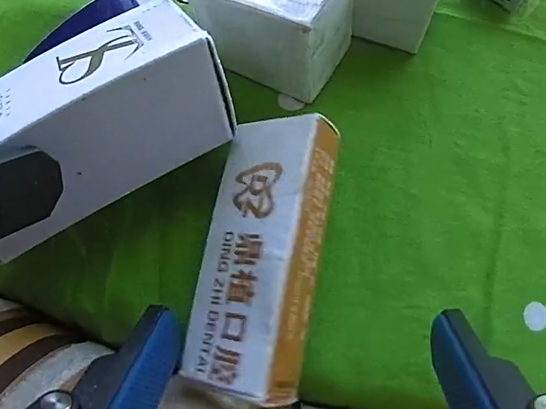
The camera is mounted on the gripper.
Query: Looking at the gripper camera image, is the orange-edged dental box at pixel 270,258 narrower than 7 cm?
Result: Yes
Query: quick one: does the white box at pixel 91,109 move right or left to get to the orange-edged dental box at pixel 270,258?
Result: Right
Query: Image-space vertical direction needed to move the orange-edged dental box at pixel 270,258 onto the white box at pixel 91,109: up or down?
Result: Up
